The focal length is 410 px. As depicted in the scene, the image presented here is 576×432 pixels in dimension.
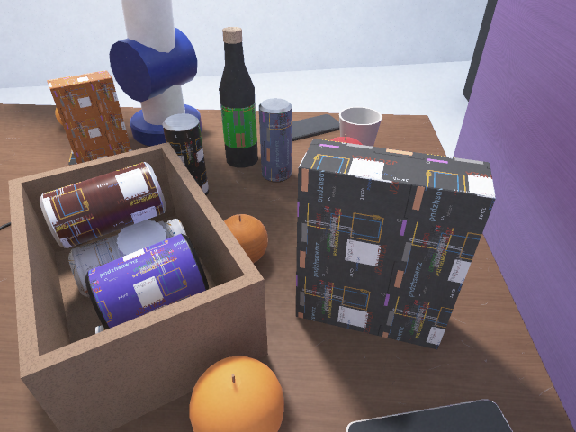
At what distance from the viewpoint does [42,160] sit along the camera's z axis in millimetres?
778

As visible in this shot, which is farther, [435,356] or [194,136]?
[194,136]

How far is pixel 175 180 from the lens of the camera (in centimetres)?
55.7

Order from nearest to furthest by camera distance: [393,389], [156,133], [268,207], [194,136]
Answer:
[393,389] → [194,136] → [268,207] → [156,133]

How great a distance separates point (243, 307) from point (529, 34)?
0.640m

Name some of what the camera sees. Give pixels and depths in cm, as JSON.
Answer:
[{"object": "box", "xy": [91, 115], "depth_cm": 64.0}, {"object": "can", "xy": [146, 281], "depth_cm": 41.7}, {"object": "phone", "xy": [313, 127], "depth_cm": 86.9}]

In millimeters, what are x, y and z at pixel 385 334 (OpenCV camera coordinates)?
(110, 134, 468)

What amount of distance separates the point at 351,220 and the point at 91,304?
0.339m

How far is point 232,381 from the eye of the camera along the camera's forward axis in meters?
0.344

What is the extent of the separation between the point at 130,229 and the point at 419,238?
33.5 cm

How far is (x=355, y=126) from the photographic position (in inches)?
27.83

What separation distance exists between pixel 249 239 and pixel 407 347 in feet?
0.736

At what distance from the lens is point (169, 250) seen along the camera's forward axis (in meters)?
0.435

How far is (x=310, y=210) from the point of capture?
0.390m

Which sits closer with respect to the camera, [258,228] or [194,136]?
[258,228]

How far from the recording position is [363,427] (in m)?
0.385

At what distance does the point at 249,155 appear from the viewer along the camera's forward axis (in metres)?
0.748

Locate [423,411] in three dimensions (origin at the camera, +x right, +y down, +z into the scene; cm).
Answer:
(13.0, 18.8, 39.7)
